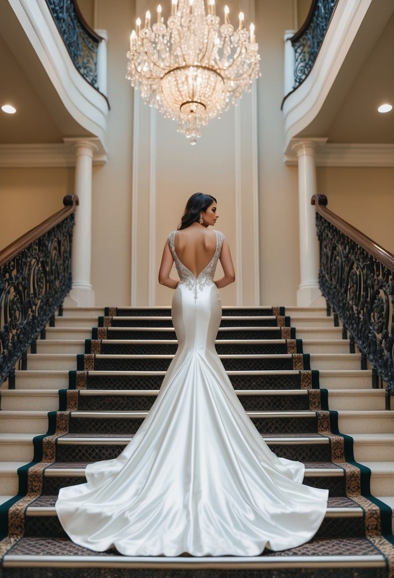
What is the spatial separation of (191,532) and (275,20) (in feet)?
27.1

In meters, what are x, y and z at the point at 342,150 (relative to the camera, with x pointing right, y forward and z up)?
(2.24, 7.84, 2.13)

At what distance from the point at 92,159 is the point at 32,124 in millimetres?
1014

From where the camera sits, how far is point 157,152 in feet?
26.4

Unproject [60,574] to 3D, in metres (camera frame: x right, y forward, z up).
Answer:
(-0.67, 2.48, -1.39)

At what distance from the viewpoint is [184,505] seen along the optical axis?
266 centimetres

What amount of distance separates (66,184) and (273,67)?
12.6 ft

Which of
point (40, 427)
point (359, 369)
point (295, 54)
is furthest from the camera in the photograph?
point (295, 54)

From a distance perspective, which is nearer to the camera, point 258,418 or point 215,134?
point 258,418

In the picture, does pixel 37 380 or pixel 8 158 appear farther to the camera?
pixel 8 158

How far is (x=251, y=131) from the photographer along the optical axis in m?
8.05

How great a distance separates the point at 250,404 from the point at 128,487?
1666 mm

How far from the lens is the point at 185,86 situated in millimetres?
5625

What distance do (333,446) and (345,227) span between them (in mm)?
2436

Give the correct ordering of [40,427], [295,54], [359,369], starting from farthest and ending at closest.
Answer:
[295,54], [359,369], [40,427]

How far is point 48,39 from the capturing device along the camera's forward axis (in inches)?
218

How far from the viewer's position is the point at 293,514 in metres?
2.71

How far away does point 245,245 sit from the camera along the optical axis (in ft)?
25.9

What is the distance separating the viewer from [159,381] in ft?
14.8

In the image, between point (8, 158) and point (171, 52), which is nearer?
point (171, 52)

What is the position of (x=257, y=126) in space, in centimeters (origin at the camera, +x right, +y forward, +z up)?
(97, 811, 260)

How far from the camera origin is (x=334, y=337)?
5.45 meters

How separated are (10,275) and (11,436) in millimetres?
1347
